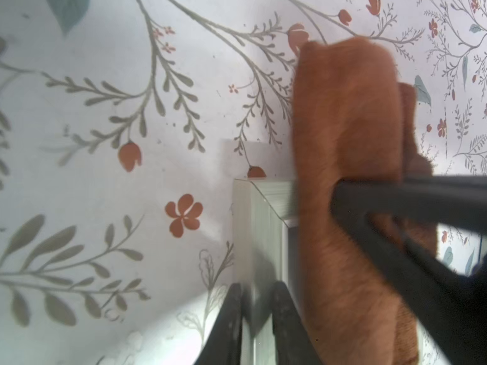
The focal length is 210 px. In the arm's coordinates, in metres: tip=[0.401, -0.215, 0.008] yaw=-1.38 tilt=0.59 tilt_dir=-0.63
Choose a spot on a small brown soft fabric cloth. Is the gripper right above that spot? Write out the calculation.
Small brown soft fabric cloth: pixel (353, 106)
Where the gripper would land: (254, 282)
Error right in the picture ≈ 0.037 m
Error up in the picture ≈ 0.077 m
Picture right, in the arm's axes = (cos(yaw), sin(yaw)) = (cos(-1.38), sin(-1.38)) = (0.190, -0.982)
Picture up, in the arm's axes = (-sin(yaw), cos(yaw)) = (0.982, 0.190)
Move = error right · picture right + error up · picture up = 0.037 · (0.190, -0.982) + 0.077 · (0.982, 0.190) = (0.083, -0.022) m
Goal = tip + move = (0.401, -0.215) + (0.083, -0.022) = (0.484, -0.237) m
Distance to move = √(0.083² + (-0.022)²) = 0.086 m
Lined up (within 0.02 m)? 0.086 ≥ 0.02, so no
